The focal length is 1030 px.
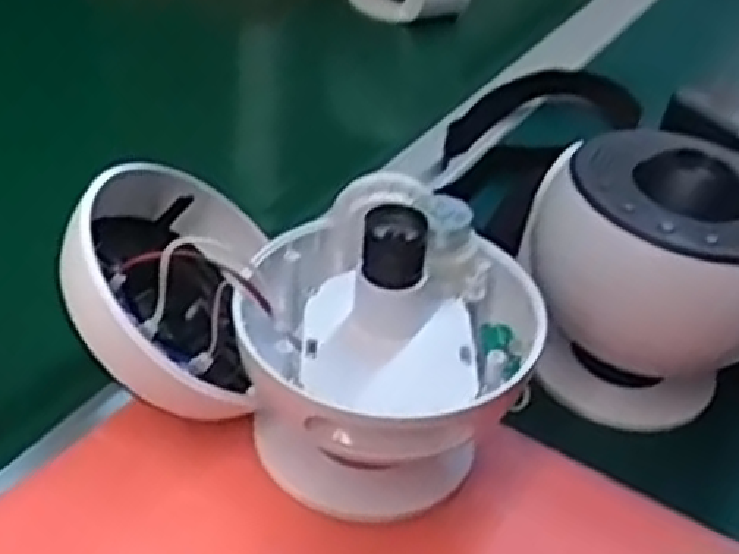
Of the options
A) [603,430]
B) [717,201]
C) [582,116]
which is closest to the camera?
[717,201]

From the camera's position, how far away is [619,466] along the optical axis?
0.490 meters

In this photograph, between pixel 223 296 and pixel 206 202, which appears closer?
pixel 223 296

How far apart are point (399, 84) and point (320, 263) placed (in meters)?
0.456

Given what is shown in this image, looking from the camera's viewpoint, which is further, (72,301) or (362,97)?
(362,97)

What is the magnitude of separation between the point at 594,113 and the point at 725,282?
0.323 m

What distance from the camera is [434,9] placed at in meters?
0.809

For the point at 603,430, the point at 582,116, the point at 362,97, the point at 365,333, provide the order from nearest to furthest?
the point at 365,333
the point at 603,430
the point at 582,116
the point at 362,97

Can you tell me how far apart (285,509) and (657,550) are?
0.150 m

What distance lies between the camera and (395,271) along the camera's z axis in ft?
1.228

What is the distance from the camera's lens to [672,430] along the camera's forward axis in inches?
18.72

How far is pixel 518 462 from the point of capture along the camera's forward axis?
433 millimetres

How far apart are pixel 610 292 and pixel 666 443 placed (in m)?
0.077

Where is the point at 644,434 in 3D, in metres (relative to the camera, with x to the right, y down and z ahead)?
(0.127, 0.073, 0.480)

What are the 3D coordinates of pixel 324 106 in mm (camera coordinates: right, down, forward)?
(-42, -160, 972)

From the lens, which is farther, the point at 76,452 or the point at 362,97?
the point at 362,97

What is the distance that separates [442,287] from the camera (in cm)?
40.5

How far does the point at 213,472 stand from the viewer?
419 mm

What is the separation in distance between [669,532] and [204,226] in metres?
0.246

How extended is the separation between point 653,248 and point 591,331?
0.268ft

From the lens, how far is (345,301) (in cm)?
39.9

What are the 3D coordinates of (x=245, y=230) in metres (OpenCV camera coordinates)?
(-0.059, -0.022, 0.486)

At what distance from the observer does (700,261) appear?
41.5 cm
